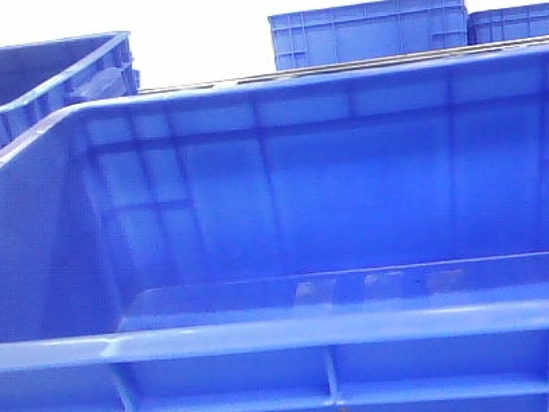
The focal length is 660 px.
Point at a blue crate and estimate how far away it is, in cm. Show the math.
Position in the image: (424, 23)
Endpoints: (274, 43), (466, 17)
Size in pixels = √((466 - 274)² + (43 - 17)²) = 194 px
Real size ≈ 38.1 cm
Distance = focal length · real size / size in pixels = 660 · 38.1 / 194 = 129.6 cm
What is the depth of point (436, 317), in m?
0.195
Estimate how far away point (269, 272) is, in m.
0.532
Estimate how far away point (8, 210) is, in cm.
38.6
